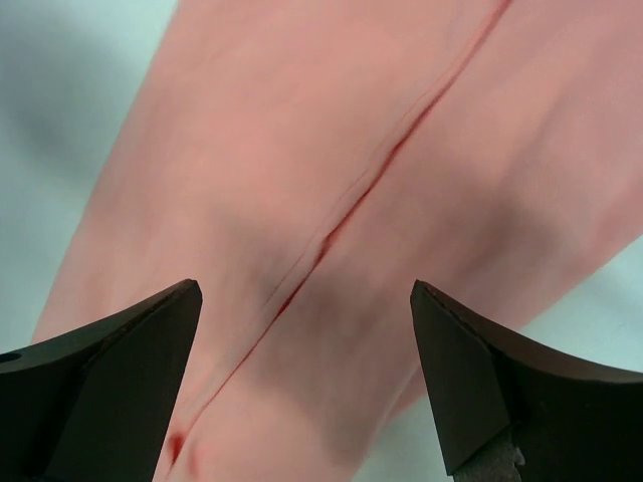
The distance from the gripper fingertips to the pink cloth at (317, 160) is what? Approximately 6.5cm
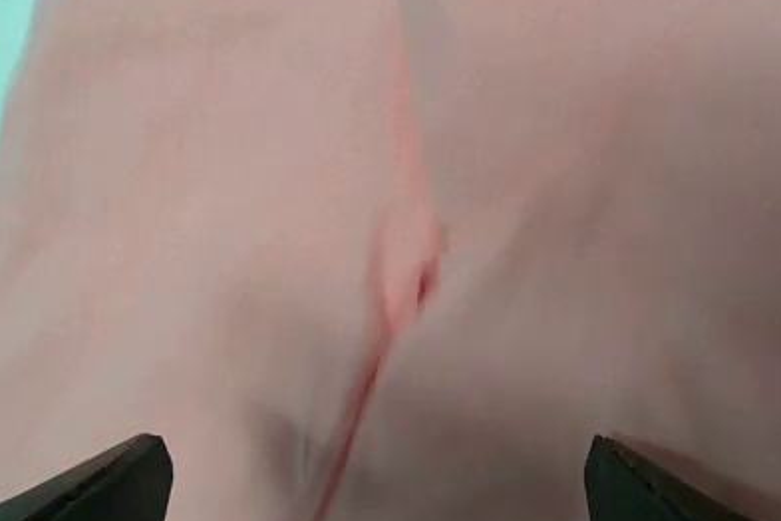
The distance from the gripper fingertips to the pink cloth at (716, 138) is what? Approximately 8.5cm
